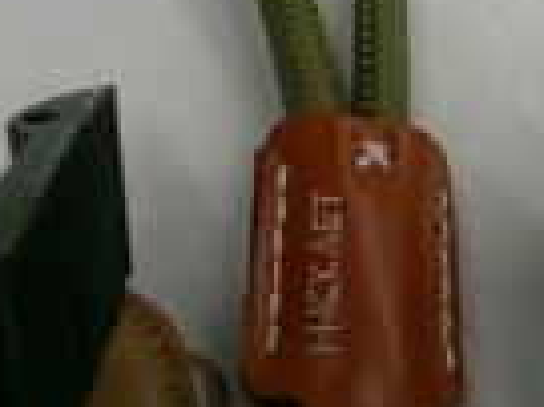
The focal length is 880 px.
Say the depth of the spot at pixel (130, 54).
Roughly 11.7 cm from the viewpoint.

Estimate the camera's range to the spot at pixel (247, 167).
About 11.1 cm from the camera.

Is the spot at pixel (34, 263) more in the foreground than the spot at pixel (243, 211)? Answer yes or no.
Yes

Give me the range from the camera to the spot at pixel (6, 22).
The spot at pixel (6, 22) sits about 11.9 cm away.

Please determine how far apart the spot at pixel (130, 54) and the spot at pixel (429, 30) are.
roughly 4.0 cm

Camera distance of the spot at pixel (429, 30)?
It's about 11.9 cm away.

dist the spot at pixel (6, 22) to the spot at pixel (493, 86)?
About 6.6 cm, straight-line.

